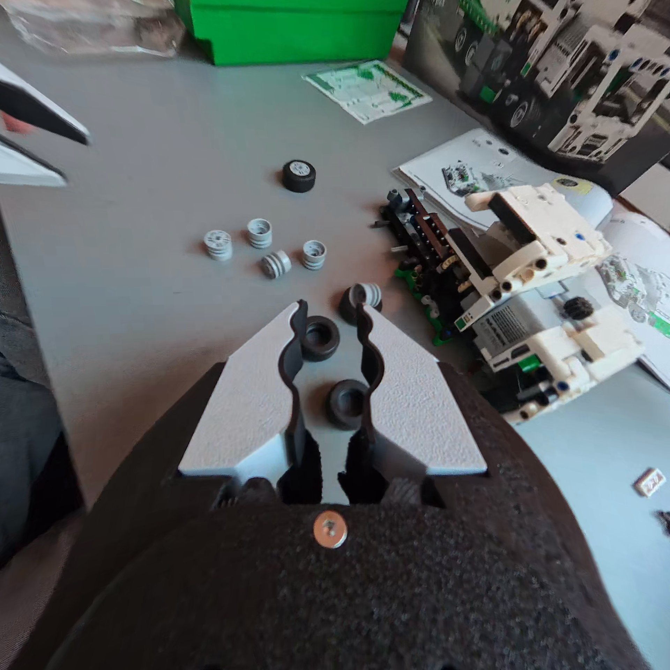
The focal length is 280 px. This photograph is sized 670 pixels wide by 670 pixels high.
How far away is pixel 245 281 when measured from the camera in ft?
0.685

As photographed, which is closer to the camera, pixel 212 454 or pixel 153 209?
pixel 212 454

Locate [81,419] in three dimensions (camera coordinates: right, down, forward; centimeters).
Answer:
(-13.7, 4.5, 15.2)

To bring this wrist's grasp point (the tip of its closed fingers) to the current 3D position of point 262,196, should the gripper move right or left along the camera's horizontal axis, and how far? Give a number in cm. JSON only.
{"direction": "left", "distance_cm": 6.4}

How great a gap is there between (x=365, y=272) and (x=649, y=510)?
9.82 inches

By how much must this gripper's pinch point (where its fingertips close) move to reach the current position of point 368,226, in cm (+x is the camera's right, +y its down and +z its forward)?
(3.2, -8.5, 10.6)

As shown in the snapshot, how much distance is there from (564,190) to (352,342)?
31.2 cm

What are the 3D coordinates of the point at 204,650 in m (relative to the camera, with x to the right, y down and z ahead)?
(-0.017, 0.042, 0.038)

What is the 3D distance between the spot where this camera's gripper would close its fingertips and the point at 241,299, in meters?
0.083

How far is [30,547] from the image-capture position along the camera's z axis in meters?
0.229

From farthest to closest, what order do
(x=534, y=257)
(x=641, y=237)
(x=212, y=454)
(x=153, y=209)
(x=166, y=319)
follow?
(x=641, y=237), (x=153, y=209), (x=166, y=319), (x=534, y=257), (x=212, y=454)

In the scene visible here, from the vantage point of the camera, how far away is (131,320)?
0.594 ft

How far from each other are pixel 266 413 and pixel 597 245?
0.195 meters

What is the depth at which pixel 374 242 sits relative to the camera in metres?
0.250

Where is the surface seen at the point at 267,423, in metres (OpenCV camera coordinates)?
(-0.018, 0.023, 0.073)

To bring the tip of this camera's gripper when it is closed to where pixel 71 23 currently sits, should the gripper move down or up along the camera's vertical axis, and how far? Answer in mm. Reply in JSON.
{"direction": "up", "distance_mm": 313}

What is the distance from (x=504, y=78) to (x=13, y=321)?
60.3cm

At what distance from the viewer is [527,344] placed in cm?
15.3

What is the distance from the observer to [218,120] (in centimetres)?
29.0

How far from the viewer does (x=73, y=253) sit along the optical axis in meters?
0.194

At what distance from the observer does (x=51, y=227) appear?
0.658 ft

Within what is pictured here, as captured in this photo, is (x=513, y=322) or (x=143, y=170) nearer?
(x=513, y=322)

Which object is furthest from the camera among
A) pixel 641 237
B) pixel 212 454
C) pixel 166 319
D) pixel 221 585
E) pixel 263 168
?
pixel 641 237

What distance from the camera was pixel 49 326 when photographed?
17.0cm

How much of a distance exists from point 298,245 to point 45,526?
0.331 metres

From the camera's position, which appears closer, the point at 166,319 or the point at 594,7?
the point at 166,319

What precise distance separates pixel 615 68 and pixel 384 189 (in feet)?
0.844
